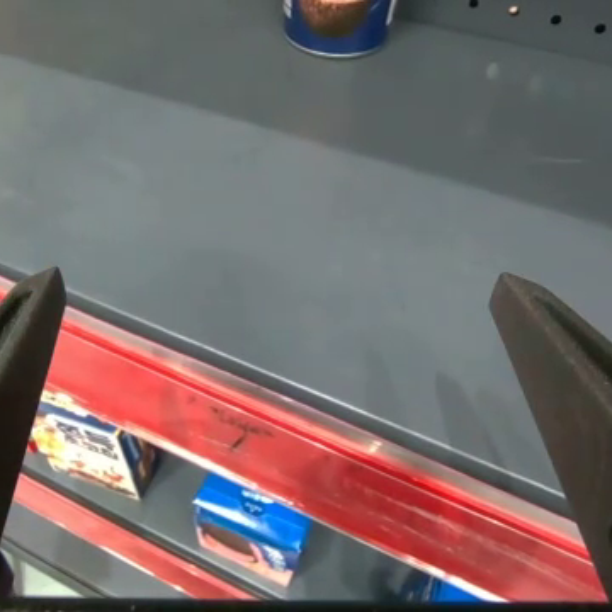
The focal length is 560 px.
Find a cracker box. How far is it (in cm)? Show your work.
Pixel: (254, 532)
Edge pixels: (194, 502), (302, 554)
Apparent size = sqrt((302 - 194)**2 + (554 - 502)**2) = 120 px
Physical size ~ 9.2 cm
Distance = focal length * physical size / apparent size = 560 * 9.2 / 120 = 42.9 cm
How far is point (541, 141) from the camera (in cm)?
28.2
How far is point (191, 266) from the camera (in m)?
0.23
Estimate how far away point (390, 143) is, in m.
0.28
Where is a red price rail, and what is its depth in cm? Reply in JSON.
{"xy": [402, 502], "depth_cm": 18.4}
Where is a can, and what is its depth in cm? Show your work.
Pixel: (337, 28)
Edge pixels: (286, 28), (388, 28)
Apparent size = 388 - 286 = 102 px
Physical size ~ 6.4 cm
Distance = focal length * physical size / apparent size = 560 * 6.4 / 102 = 35.1 cm
